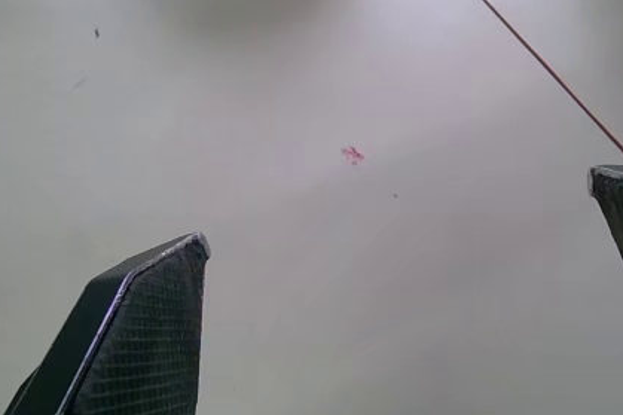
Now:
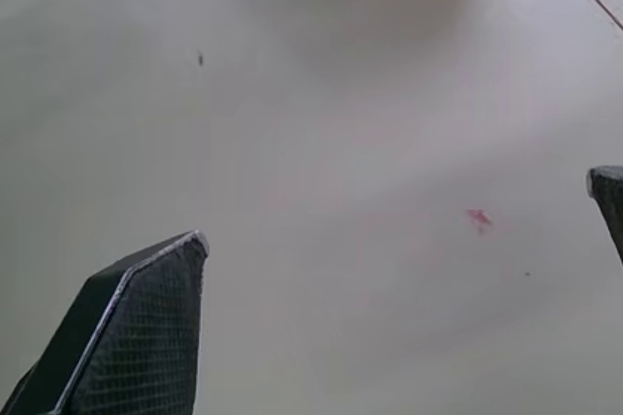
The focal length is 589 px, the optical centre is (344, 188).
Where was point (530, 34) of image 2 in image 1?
[393, 0]
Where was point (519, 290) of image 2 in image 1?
[385, 215]
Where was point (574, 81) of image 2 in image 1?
[431, 38]
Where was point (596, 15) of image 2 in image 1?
out of view
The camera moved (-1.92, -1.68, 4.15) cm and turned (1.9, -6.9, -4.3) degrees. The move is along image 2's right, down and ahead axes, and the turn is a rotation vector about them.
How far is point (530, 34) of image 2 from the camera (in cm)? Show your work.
Same point in image 1: (393, 0)
Lens distortion: small
Corrected for the turn = (393, 0) rotated by (-1.9, 6.9, 4.3) degrees = (478, 25)
Shift in x = 478 - 530 = -52 px
Pixels from centre = 478 - 344 = 134 px
Depth = (focal length × move right - pixels from centre × move ahead) / shift = (589 × (-1.92) - 134 × 4.15) / (-52) = (-1130.88 - 556.1) / (-52) = -1686.98 / (-52) = 32.4 cm
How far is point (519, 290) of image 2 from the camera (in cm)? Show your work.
Same point in image 1: (385, 215)
Lens distortion: small
Corrected for the turn = (385, 215) rotated by (-1.9, 6.9, 4.3) degrees = (454, 241)
Shift in x = 454 - 519 = -65 px
Pixels from centre = 454 - 344 = 110 px
Depth = (focal length × move right - pixels from centre × move ahead) / shift = (589 × (-1.92) - 110 × 4.15) / (-65) = (-1130.88 - 456.5) / (-65) = -1587.38 / (-65) = 24.4 cm
